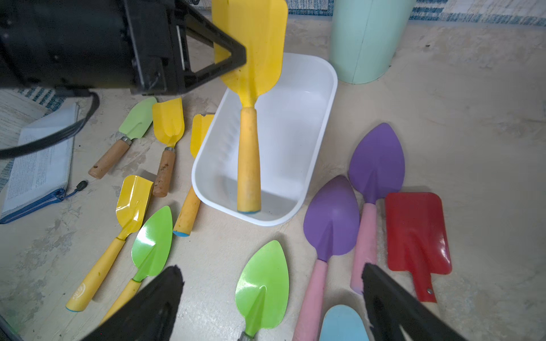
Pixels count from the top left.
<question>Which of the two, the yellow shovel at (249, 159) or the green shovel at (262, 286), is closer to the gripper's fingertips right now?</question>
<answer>the yellow shovel</answer>
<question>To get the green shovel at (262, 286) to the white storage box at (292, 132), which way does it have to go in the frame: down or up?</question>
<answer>up</answer>
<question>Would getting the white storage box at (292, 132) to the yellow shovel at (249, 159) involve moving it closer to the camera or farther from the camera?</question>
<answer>closer</answer>
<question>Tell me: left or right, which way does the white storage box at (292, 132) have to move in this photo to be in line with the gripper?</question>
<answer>left</answer>
